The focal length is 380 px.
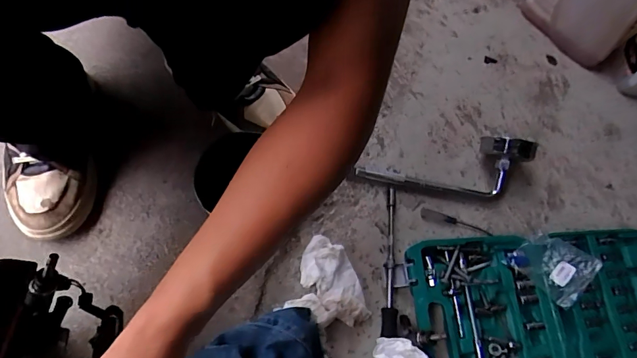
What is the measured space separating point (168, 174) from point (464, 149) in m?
0.463

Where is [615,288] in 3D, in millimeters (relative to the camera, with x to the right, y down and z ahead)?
(428, 158, 547)

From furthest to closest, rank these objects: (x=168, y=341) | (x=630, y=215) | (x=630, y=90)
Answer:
(x=630, y=90) > (x=630, y=215) > (x=168, y=341)

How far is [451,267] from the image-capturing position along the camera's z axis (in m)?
0.514

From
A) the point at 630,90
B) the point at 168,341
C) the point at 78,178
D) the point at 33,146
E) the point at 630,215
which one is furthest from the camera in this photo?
the point at 630,90

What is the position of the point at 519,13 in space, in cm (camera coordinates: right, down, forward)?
(38.3, -31.5, 72.3)

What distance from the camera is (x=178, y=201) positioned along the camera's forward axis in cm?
53.1

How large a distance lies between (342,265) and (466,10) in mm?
538

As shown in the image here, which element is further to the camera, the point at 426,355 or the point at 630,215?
the point at 630,215

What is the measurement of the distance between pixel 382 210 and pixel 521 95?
0.339 metres

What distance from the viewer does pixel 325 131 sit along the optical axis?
0.914 ft

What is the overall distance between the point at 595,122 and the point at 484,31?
0.818ft

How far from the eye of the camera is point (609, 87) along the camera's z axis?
25.97 inches

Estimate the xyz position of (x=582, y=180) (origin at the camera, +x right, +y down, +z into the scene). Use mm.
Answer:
(427, 3, 616)

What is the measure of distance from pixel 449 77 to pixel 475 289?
353mm

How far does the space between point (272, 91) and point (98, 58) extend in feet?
1.025

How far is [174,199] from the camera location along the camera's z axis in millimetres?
533

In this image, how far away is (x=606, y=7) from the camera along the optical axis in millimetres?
598

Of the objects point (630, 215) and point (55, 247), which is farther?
point (630, 215)

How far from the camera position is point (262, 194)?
0.277 meters

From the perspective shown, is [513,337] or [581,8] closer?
[513,337]

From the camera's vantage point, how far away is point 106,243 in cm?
51.0

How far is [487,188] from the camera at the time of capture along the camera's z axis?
1.903 feet
